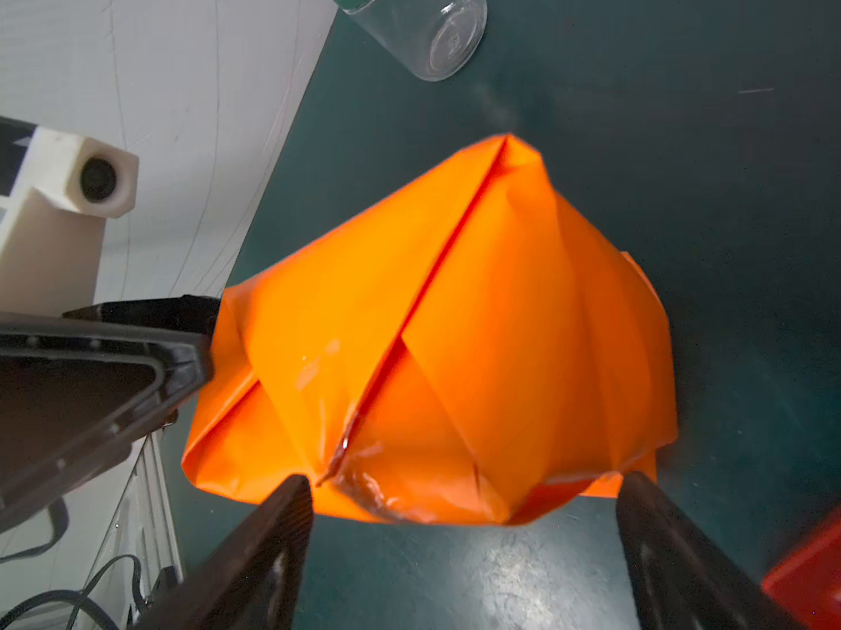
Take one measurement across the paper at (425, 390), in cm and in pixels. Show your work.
Physical size ≈ 9.4 cm
Edge pixels: (330, 231), (505, 525)
Size in pixels = sqrt((505 - 330)^2 + (525 - 231)^2) = 342 px
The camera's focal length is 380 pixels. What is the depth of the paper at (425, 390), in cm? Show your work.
Depth = focal length * physical size / size in pixels = 380 * 9.4 / 342 = 10.4 cm
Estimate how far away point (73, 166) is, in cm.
16.1
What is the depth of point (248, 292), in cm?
14.2
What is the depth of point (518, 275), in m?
0.099
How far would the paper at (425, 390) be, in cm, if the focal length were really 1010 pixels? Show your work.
Depth = focal length * physical size / size in pixels = 1010 * 9.4 / 342 = 27.8 cm
